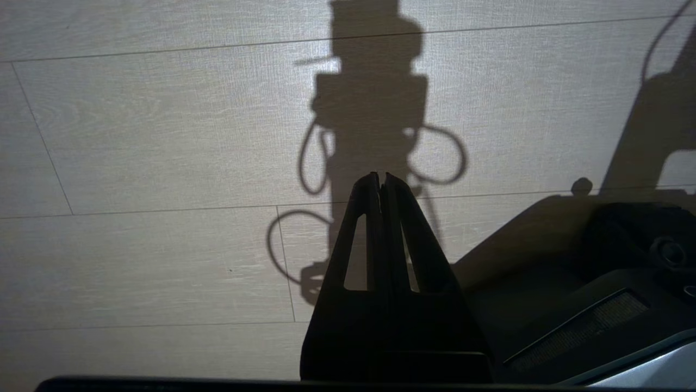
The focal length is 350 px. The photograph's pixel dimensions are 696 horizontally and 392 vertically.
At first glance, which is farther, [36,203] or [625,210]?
[36,203]

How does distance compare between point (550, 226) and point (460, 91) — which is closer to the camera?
point (460, 91)

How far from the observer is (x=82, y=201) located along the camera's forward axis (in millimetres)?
472

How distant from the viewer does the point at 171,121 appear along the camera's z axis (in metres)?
0.426

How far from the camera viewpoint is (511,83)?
401 millimetres

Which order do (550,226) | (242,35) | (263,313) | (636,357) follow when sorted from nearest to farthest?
(636,357) < (242,35) < (550,226) < (263,313)

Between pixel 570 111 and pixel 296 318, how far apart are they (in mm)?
459

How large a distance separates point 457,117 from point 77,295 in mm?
604

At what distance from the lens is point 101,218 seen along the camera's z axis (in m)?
0.481

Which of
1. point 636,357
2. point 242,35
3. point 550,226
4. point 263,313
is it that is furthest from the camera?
point 263,313

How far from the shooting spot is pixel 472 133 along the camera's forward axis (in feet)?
1.392

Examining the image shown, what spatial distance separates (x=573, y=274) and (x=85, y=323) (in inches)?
28.46

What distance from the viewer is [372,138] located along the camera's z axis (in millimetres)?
429

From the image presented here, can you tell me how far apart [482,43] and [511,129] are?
0.105 metres

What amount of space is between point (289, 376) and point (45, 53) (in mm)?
556

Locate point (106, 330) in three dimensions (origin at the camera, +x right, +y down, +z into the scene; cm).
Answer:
(-38.5, 20.6, 56.0)

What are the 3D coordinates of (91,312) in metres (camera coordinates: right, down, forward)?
(-0.400, 0.173, 0.547)

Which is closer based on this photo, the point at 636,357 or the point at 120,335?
the point at 636,357

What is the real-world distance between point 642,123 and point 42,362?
954mm

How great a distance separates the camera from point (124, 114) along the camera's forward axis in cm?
42.4

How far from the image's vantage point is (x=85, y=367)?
0.594 meters

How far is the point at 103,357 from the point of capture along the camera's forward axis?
58.4 centimetres

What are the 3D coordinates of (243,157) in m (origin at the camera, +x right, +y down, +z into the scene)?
(-0.131, -0.054, 0.441)
